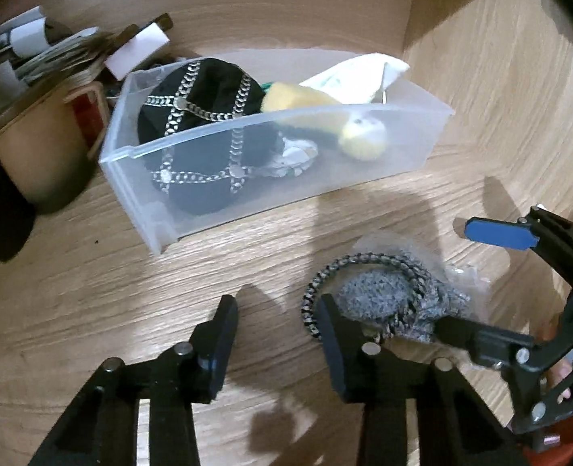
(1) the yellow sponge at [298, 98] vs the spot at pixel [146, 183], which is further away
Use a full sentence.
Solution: In this photo, of the yellow sponge at [298, 98] and the spot at pixel [146, 183], the more distant one is the yellow sponge at [298, 98].
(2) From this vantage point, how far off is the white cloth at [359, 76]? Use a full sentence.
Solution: Judging by eye, the white cloth at [359, 76] is 186 millimeters from the camera.
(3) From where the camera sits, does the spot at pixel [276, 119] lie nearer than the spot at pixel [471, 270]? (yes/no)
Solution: yes
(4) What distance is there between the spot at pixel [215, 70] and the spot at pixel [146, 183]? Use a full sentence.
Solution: In the real scene, the spot at pixel [215, 70] and the spot at pixel [146, 183] are separated by 98 millimeters, point to point.
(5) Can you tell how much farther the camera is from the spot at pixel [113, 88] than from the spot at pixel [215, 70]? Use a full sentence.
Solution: The additional distance from the camera to the spot at pixel [113, 88], beyond the spot at pixel [215, 70], is 48 millimeters.
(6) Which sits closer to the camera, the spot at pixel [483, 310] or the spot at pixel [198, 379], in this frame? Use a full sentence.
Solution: Between the spot at pixel [483, 310] and the spot at pixel [198, 379], the one that comes first in depth is the spot at pixel [198, 379].
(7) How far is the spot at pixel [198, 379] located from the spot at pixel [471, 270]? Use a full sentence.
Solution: A string stretched from the spot at pixel [198, 379] to the spot at pixel [471, 270] would measure 189 millimeters.
